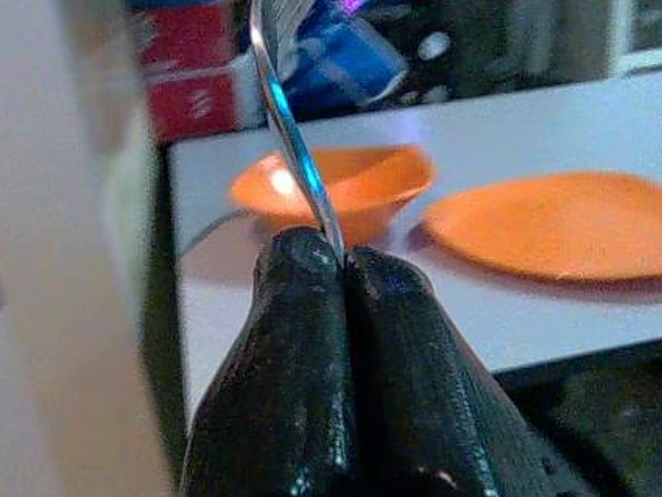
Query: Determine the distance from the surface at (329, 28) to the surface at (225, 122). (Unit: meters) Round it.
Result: Around 0.26 m, point to point.
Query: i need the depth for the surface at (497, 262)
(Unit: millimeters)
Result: 478 mm or so.
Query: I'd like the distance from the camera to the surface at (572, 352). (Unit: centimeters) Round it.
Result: I'd estimate 38 cm.
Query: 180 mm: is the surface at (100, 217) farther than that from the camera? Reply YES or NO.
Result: YES.
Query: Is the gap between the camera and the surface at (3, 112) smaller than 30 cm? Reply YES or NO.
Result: NO.
